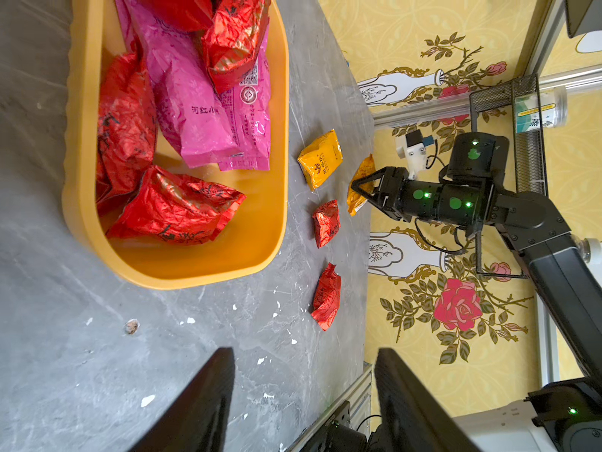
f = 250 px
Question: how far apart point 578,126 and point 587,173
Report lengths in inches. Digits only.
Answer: 4.6

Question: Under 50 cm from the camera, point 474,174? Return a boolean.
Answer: True

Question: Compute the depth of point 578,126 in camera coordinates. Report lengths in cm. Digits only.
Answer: 61.9

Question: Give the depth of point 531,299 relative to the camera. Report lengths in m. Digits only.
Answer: 0.617

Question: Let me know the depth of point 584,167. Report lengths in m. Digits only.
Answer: 0.603

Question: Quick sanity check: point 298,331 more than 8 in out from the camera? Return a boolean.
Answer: True

